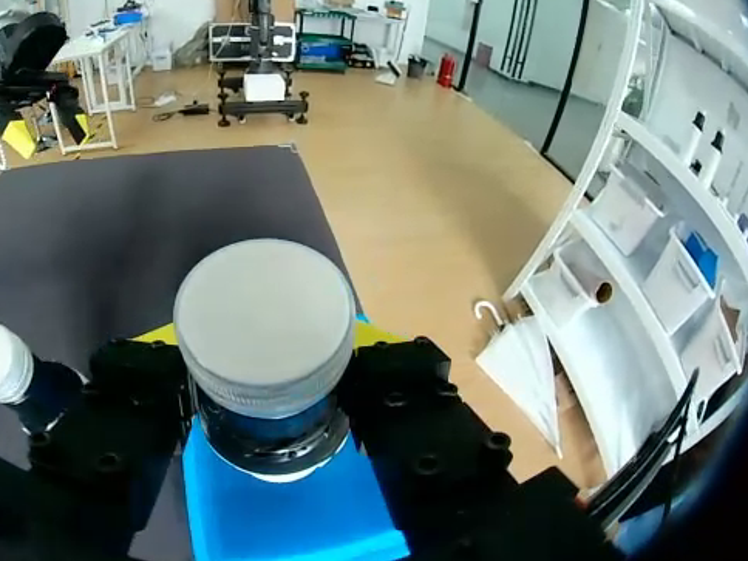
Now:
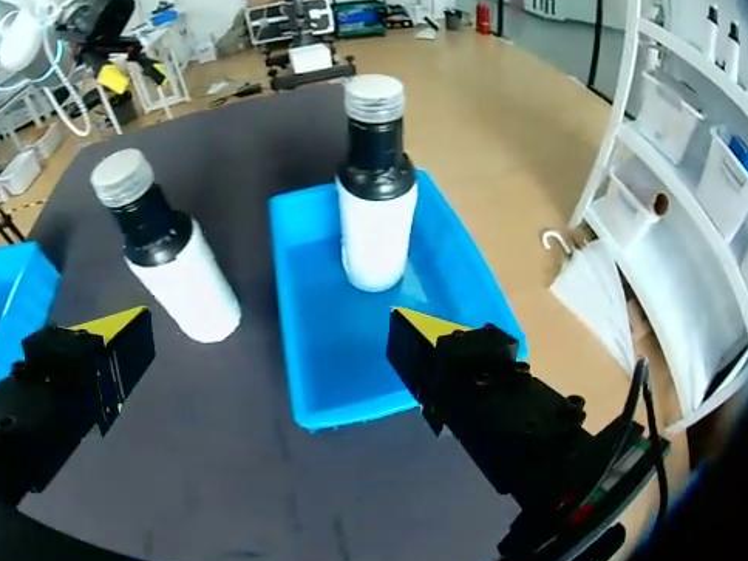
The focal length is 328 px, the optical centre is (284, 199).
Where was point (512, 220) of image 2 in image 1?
[445, 286]
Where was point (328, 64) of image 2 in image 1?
[281, 96]
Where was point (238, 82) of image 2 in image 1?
[187, 99]
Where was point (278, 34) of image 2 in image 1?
[238, 55]
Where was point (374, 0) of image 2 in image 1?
[341, 36]
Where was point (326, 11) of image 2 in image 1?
[291, 40]
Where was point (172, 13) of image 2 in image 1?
[137, 14]
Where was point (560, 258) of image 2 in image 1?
[490, 330]
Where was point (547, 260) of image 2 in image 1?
[477, 331]
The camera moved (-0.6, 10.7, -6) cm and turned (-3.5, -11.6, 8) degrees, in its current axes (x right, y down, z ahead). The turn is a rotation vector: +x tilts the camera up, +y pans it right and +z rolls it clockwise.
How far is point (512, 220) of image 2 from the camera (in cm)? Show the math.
Match in image 1: (445, 286)
Lens distortion: too large to triangulate
Depth ≈ 124.2 cm
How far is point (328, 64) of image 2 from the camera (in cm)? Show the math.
Match in image 1: (281, 96)
Lens distortion: too large to triangulate
Depth ≈ 236.9 cm
